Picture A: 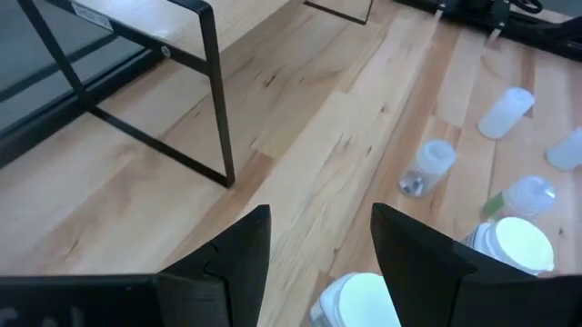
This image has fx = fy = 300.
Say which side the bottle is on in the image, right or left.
Right

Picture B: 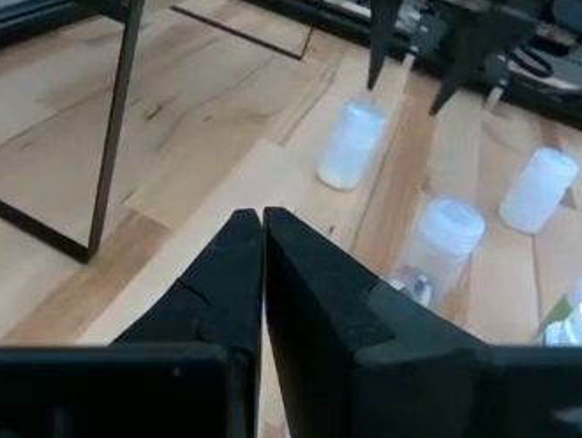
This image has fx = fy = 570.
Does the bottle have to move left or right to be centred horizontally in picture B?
Left

